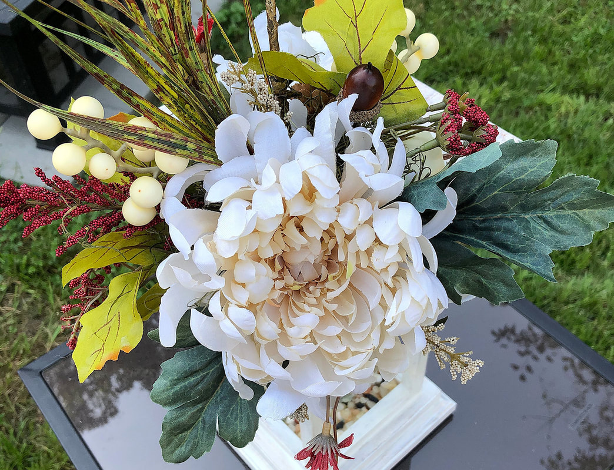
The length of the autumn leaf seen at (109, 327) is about 6.8 cm.
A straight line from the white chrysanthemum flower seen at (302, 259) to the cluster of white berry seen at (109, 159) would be 11.0 cm long.
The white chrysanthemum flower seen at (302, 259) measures 14.6 cm across.
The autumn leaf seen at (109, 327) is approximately 3.3 cm in width.
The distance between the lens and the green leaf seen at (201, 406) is 47.9 cm.
